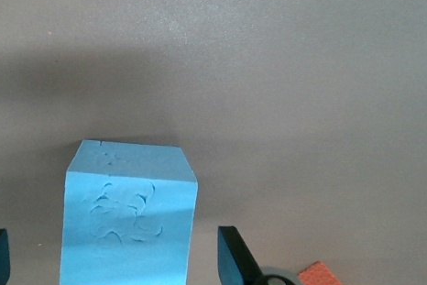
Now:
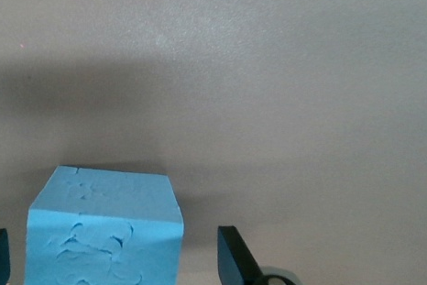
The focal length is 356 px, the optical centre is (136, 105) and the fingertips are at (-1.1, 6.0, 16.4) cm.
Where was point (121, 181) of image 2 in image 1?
[140, 152]
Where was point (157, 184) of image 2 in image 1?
[172, 153]
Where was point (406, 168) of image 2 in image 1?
[394, 139]
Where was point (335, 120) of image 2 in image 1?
[330, 96]
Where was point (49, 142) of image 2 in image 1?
[74, 119]
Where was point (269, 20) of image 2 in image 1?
[271, 7]
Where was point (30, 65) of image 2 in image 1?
[57, 50]
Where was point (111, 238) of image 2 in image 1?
[136, 196]
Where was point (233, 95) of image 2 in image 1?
[238, 75]
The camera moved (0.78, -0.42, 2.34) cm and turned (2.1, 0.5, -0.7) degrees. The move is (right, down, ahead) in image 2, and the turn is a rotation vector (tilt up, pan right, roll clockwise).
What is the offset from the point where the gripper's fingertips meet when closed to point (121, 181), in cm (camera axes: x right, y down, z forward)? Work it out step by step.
Same point in image 1: (140, 152)
Lens distortion: small
Corrected for the turn = (140, 152) rotated by (-2.1, -0.5, 0.7) degrees = (136, 165)
Shift in y = 165 - 181 = -16 px
Pixels from centre = 165 - 105 = 60 px
Depth = (focal length · move down - pixels from centre · move ahead) / shift = (356 · (-0.42) - 60 · 2.34) / (-16) = (-149.52 - 140.4) / (-16) = -289.92 / (-16) = 18.1 cm
Right of the camera = (x - centre x) · depth / focal length = (121 - 136) · 18.1 / 356 = -0.8 cm
Down from the camera = (y - centre y) · depth / focal length = (181 - 105) · 18.1 / 356 = 3.9 cm
From the fingertips = (right, down, depth) - fingertips = (-0.8, 3.9, 18.1) - (-1.1, 6.0, 16.4) = (0.3, -2.1, 1.7) cm
Between the fingers? no
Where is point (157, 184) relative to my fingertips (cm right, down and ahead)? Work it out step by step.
Same point in image 1: (172, 153)
Lens distortion: small
Corrected for the turn = (172, 153) rotated by (-2.1, -0.5, 0.7) degrees = (168, 167)
Shift in y = 167 - 184 = -17 px
Pixels from centre = 167 - 105 = 62 px
Depth = (focal length · move down - pixels from centre · move ahead) / shift = (356 · (-0.42) - 62 · 2.34) / (-17) = (-149.52 - 145.08) / (-17) = -294.6 / (-17) = 17.3 cm
Right of the camera = (x - centre x) · depth / focal length = (157 - 136) · 17.3 / 356 = 1.0 cm
Down from the camera = (y - centre y) · depth / focal length = (184 - 105) · 17.3 / 356 = 3.8 cm
From the fingertips = (right, down, depth) - fingertips = (1.0, 3.8, 17.3) - (-1.1, 6.0, 16.4) = (2.1, -2.2, 0.9) cm
Between the fingers? no
